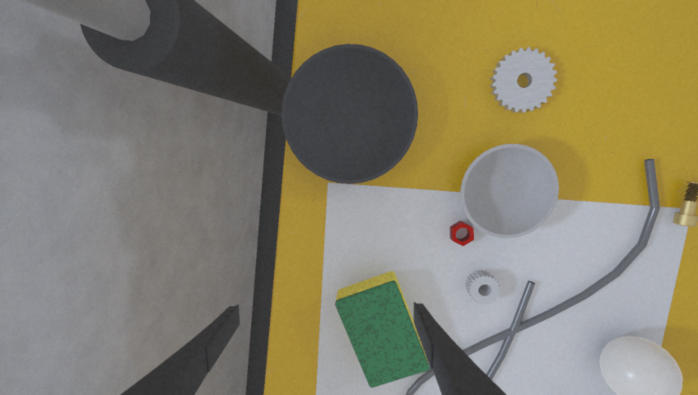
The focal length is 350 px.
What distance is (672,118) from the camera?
303 millimetres

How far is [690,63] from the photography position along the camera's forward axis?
295 mm

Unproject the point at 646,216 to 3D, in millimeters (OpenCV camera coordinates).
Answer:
(266, 17, 316)

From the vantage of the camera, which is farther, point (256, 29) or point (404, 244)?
point (256, 29)

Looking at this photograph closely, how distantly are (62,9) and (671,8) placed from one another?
454 mm

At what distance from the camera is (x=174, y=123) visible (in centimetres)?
62.7

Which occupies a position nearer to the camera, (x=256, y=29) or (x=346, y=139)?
(x=346, y=139)

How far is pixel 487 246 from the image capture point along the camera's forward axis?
0.330 metres

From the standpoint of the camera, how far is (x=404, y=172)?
32.4cm

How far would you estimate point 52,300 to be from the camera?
419 millimetres

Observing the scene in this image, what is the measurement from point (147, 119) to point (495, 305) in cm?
55.1

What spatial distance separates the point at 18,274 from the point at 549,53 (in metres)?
0.562

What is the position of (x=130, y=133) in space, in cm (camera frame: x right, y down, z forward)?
(-32.0, -9.3, 51.8)

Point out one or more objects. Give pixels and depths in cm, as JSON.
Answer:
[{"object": "nut", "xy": [464, 239], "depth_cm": 32.3}, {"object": "sponge", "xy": [381, 329], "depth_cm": 31.7}, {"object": "bowl", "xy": [350, 113], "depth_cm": 31.5}, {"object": "gear", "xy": [485, 292], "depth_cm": 32.8}, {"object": "ball", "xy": [639, 368], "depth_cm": 29.0}]

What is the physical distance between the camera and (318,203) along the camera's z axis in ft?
1.096

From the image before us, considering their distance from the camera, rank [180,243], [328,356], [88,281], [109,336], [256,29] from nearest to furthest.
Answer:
[328,356], [88,281], [109,336], [180,243], [256,29]

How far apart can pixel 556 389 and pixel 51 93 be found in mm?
608

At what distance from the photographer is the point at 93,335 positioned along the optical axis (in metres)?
0.494
